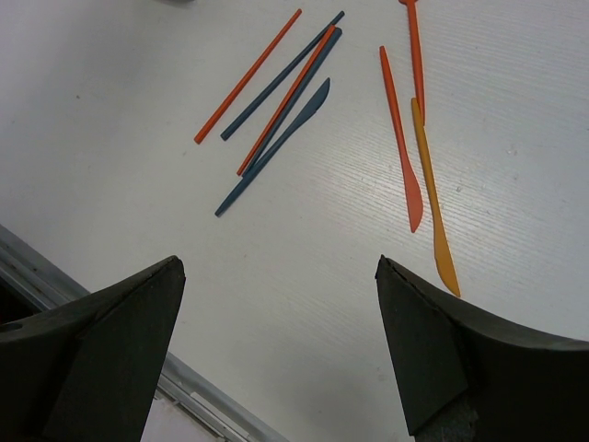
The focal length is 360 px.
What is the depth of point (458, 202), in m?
0.32
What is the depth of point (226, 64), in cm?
41.9
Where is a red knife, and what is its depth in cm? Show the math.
Location: (400, 139)
Endpoints: (388, 58), (418, 226)
Apparent size = √((418 - 388)² + (226 - 58)²) = 171 px
Real size ≈ 17.2 cm
Distance = focal length · real size / apparent size = 360 · 17.2 / 171 = 36.2 cm
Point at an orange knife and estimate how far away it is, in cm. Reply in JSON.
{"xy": [433, 190], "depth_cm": 33.0}
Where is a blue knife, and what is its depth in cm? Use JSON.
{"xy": [276, 142], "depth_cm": 38.2}
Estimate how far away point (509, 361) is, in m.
0.06
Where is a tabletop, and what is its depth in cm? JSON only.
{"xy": [129, 157], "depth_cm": 44.5}
